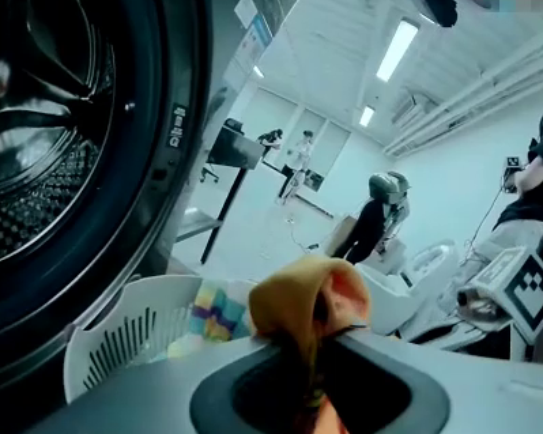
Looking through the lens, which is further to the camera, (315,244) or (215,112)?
(315,244)

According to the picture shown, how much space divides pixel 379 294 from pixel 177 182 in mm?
1624

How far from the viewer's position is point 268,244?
2222 mm

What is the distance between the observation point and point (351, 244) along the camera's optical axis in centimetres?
225.4

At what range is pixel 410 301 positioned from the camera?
4.361ft

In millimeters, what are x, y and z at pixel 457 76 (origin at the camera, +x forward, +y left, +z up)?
(1607, -2158, 1825)

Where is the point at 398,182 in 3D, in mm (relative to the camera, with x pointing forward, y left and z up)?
(1734, -1208, 353)

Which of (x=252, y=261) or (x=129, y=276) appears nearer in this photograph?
(x=129, y=276)

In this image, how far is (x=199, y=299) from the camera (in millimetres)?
351

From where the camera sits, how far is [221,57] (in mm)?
220

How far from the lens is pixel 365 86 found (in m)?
2.940

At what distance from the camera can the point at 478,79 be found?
1136 millimetres

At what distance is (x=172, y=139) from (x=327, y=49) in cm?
371.1

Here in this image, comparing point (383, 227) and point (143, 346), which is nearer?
point (143, 346)

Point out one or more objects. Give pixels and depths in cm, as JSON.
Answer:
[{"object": "orange cloth", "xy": [301, 298], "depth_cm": 9.1}]

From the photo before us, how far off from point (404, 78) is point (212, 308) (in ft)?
11.785

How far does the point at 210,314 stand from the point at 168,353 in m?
0.142

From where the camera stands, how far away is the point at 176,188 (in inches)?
11.97
